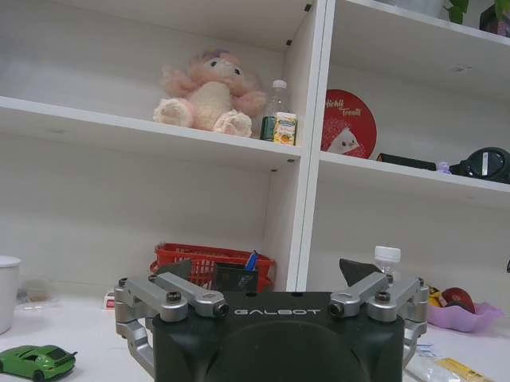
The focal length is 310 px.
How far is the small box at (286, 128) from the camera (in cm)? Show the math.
Actual size ≈ 4.5 cm
Edge pixels: (274, 127), (296, 129)
Apparent size = √((296 − 274)² + (129 − 127)²) = 22 px
Depth = focal length × actual size ÷ apparent size = 310 × 4.5 ÷ 22 = 63.4 cm
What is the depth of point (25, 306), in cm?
51.7
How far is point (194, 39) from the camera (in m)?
0.822
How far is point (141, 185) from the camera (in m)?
0.770
